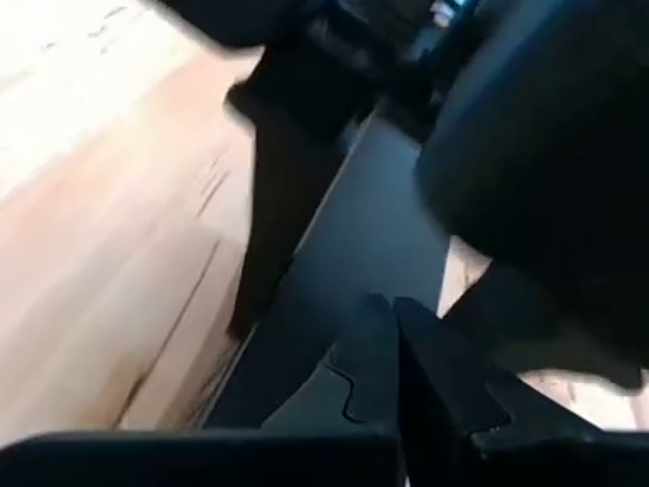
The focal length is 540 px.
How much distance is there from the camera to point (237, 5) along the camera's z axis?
0.11 m

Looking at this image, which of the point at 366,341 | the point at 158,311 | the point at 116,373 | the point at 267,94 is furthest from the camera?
the point at 158,311

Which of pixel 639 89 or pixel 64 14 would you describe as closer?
pixel 639 89

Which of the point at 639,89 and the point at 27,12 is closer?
the point at 639,89

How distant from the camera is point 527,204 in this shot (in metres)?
0.07

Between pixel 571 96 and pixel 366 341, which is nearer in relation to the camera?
pixel 571 96

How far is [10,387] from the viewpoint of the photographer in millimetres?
151

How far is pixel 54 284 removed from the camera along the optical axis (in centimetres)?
17.7

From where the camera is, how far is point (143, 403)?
16.7cm

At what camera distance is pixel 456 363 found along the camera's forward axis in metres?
0.08

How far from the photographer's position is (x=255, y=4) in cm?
10.7

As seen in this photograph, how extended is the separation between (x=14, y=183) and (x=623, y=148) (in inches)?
7.67

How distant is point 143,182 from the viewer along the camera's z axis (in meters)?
0.23

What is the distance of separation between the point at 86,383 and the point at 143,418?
0.02m

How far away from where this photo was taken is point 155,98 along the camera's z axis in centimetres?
26.3

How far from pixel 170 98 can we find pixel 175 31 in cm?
6.7

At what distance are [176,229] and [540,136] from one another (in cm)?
17.6

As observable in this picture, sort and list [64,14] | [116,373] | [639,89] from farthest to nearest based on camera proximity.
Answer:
[64,14] > [116,373] > [639,89]

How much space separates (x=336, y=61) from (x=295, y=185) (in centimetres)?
3.2

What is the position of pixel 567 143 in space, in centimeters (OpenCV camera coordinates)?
(2.9, -1.2, 6.2)

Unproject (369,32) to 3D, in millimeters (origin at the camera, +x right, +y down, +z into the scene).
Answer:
(11, -49, 124)

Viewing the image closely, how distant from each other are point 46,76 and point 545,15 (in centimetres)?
23.0

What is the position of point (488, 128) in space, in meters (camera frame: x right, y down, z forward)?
(0.021, -0.014, 0.067)
